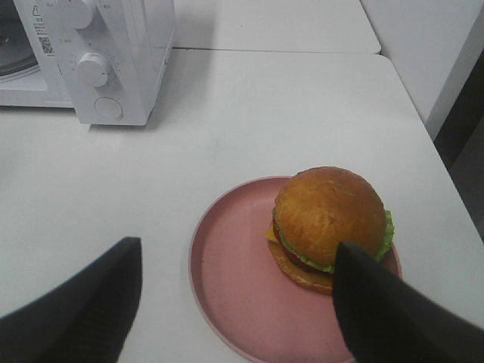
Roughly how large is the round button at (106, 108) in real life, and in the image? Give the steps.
True size ≈ 3.6 cm
Edge pixels: (94, 108), (122, 108)
Size in pixels = 122 − 94 = 28 px
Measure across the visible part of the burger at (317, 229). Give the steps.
True size ≈ 11.6 cm
Edge pixels: (275, 259), (375, 191)
Size in pixels = √((375 − 275)² + (259 − 191)²) = 121 px
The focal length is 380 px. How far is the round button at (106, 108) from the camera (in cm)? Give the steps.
Distance = focal length × true size / size in pixels = 380 × 3.6 / 28 = 48.9 cm
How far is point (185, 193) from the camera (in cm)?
45.6
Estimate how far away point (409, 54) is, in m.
0.611
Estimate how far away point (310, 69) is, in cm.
65.4
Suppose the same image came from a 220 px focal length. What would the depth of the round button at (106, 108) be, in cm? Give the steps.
Distance = focal length × true size / size in pixels = 220 × 3.6 / 28 = 28.3 cm
